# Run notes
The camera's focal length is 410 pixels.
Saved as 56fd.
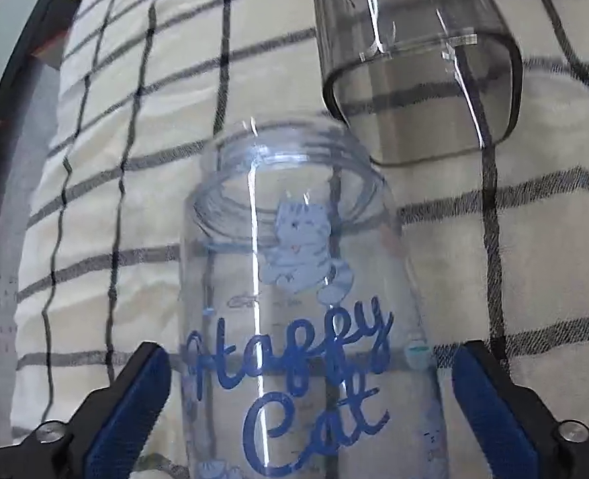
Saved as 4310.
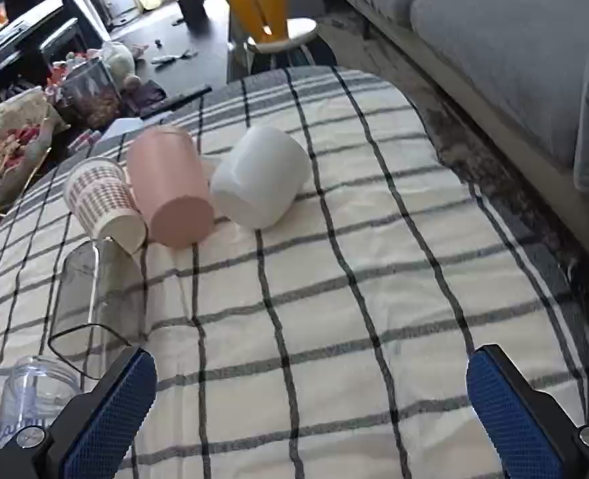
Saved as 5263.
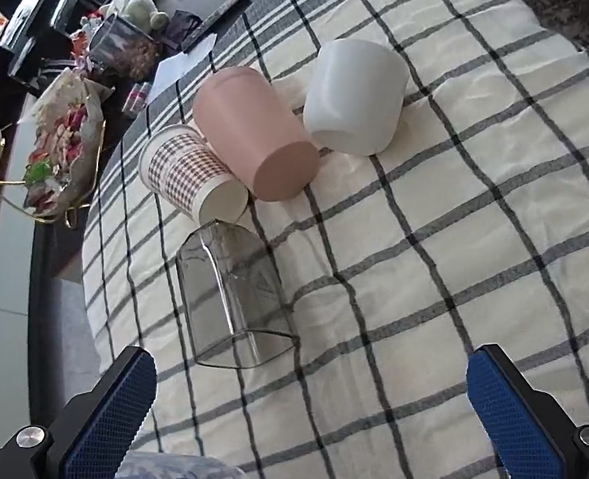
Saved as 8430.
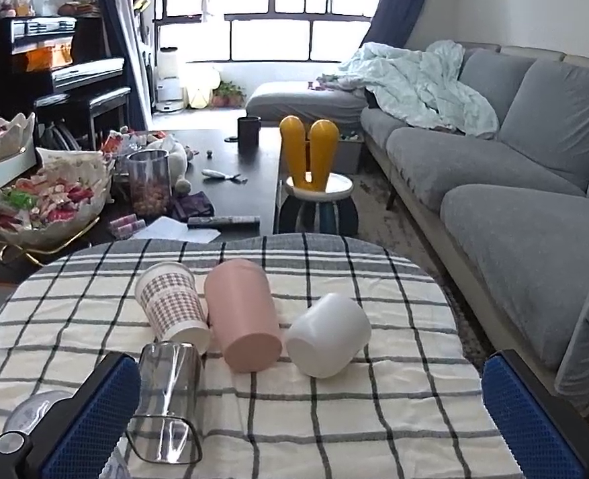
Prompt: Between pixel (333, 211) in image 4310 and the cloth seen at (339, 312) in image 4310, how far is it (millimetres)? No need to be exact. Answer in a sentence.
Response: They're about 96 millimeters apart.

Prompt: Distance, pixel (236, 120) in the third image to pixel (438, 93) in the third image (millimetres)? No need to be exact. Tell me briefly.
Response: Around 153 millimeters.

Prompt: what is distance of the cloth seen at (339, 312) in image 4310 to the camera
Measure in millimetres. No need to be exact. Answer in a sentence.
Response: The depth is 274 millimeters.

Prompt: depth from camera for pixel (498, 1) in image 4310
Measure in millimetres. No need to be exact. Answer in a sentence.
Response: Its depth is about 762 millimeters.

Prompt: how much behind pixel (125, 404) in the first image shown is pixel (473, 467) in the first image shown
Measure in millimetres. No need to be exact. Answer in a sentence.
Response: Pixel (473, 467) in the first image shown is 29 millimeters farther back.

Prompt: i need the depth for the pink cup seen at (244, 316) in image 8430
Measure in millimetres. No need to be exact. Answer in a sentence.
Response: It's roughly 391 millimeters from the lens.

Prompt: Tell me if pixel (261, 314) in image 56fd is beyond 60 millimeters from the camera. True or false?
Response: True

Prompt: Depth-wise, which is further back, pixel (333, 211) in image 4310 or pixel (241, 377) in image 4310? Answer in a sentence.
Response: Pixel (333, 211) in image 4310 is the more distant one.

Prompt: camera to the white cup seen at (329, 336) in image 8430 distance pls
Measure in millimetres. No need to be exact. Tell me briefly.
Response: 370 millimeters.

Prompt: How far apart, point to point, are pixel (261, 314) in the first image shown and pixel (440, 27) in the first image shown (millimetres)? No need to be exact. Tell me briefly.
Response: Just about 80 millimeters.

